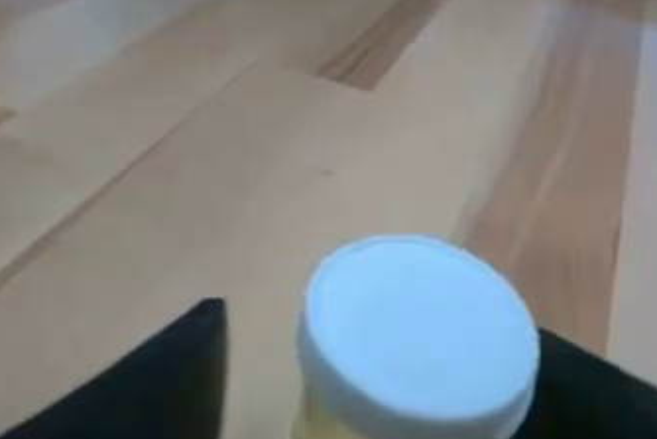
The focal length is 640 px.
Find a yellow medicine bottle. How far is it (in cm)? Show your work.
Position in the image: (419, 345)
Edge pixels: (303, 394), (522, 418)
Apparent size = sqrt((522 - 303)^2 + (418 - 394)^2) = 220 px
Real size: about 2.4 cm
Depth = focal length * real size / apparent size = 640 * 2.4 / 220 = 7.0 cm
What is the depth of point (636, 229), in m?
0.193
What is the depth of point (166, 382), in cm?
7.3
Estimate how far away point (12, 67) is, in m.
0.224
